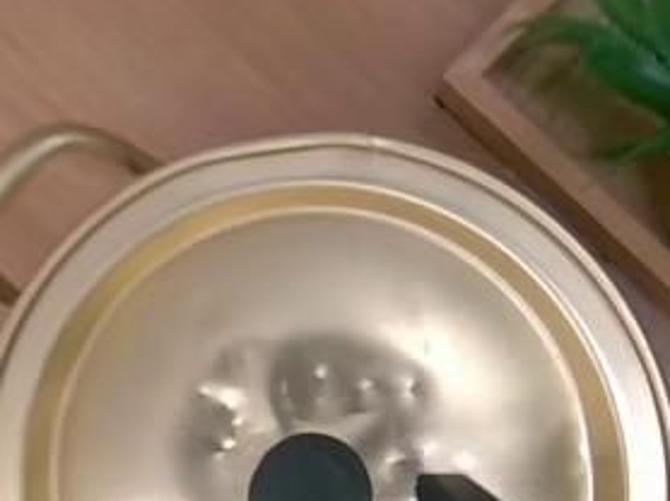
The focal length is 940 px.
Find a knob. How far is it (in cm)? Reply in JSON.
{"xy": [309, 490], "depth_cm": 17.5}
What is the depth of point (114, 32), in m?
0.274
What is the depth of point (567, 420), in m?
0.195
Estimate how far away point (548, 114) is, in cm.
25.3
